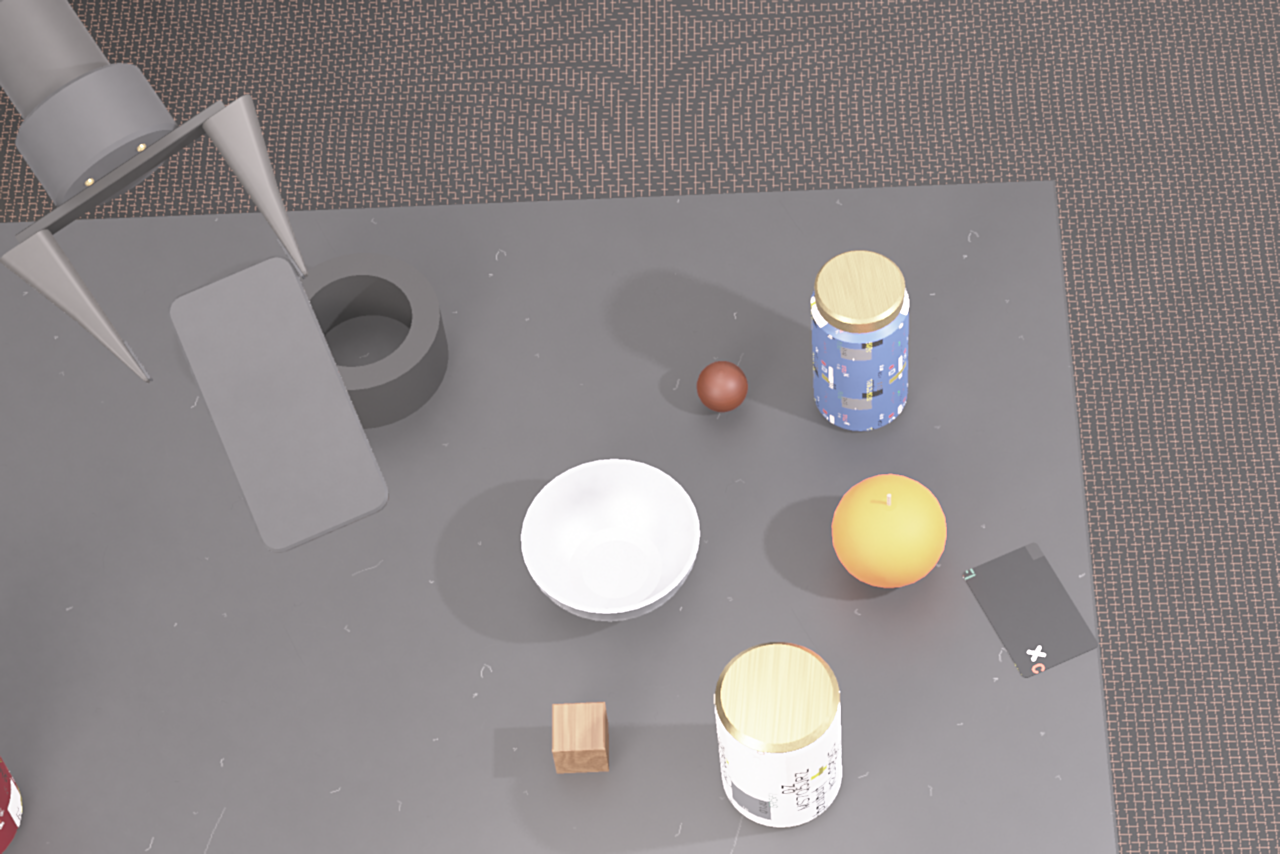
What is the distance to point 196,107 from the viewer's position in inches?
130.94

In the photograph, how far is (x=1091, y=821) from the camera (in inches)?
70.25

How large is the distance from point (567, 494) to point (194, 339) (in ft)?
1.241

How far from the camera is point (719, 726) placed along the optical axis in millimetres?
1732

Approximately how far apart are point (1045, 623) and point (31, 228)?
0.689 m

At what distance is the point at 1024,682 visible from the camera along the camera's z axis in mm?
1839

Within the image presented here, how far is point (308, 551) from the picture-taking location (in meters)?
1.929

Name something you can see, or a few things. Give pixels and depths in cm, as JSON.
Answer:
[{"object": "block", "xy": [580, 737], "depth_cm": 180.3}, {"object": "card", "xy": [1030, 610], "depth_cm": 186.6}]

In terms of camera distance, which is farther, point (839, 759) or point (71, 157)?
point (839, 759)

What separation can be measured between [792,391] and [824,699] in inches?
12.30

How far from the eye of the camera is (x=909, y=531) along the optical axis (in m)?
1.834

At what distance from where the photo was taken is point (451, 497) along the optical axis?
6.377 ft

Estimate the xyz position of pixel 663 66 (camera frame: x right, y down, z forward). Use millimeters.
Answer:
(27, -410, 3311)

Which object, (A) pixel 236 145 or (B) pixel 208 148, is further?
(B) pixel 208 148

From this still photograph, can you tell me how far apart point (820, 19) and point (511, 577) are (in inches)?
61.45

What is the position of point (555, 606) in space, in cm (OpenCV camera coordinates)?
(-5.5, 11.7, 189.3)

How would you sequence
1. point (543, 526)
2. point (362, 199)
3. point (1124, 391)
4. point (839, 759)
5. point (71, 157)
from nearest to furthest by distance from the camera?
point (71, 157) < point (839, 759) < point (543, 526) < point (1124, 391) < point (362, 199)

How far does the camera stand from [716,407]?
1948mm
